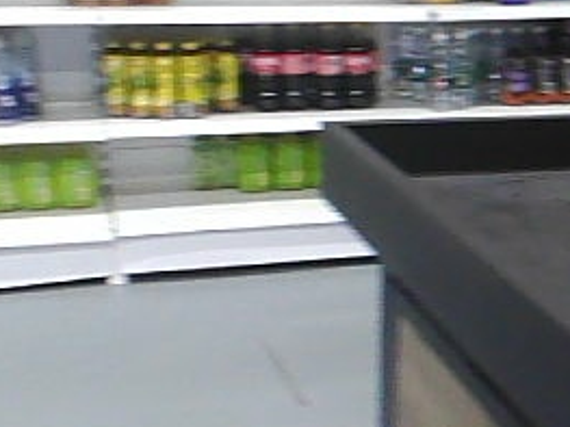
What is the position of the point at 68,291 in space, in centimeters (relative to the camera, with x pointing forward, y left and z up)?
(295.4, 57.8, -21.2)

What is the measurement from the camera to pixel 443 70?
3.223 m

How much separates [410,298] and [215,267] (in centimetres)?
186.0

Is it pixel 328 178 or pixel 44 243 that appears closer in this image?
pixel 328 178

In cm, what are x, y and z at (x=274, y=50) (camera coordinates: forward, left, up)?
(317.7, 3.2, 47.5)

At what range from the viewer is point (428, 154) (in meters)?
1.394

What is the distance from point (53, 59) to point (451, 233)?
243.1cm

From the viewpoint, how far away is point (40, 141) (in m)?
2.942

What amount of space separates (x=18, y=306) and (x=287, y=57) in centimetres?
100.8

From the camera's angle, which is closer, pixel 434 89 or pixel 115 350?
pixel 115 350

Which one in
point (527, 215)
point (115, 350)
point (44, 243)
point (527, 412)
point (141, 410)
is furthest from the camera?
point (44, 243)

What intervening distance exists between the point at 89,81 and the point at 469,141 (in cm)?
202.3

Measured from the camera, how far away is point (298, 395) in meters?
2.328

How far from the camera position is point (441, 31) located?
3213 mm

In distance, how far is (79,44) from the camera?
3197 mm

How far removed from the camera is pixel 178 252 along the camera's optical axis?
3027 millimetres

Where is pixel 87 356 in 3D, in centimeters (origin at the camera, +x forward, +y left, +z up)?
(254.8, 45.6, -33.5)

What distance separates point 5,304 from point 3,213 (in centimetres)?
32.8

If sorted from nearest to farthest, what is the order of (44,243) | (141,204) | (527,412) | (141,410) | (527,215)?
(527,412) → (527,215) → (141,410) → (44,243) → (141,204)

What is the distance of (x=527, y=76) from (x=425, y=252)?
2.331 m

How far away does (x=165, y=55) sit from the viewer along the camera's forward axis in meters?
3.034

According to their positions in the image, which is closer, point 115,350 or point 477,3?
point 115,350

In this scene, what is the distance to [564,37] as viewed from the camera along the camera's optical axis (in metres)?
3.297
